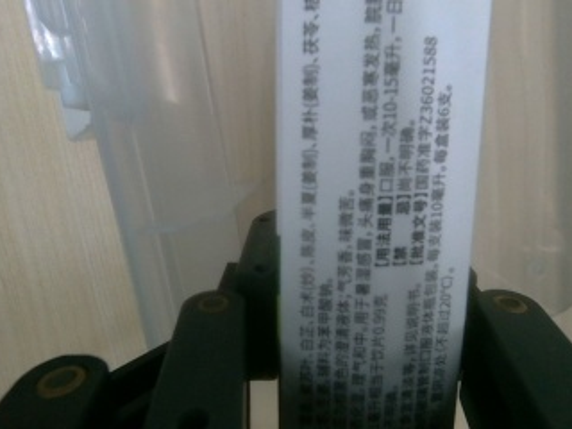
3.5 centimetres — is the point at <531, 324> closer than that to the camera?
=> No
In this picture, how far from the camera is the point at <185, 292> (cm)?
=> Around 20.4 centimetres.
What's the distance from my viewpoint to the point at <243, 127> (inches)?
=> 7.2 inches.
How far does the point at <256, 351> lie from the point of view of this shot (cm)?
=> It's 7.7 centimetres away.
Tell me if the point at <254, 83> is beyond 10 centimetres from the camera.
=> Yes
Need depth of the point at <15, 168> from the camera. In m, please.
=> Looks like 0.192 metres.
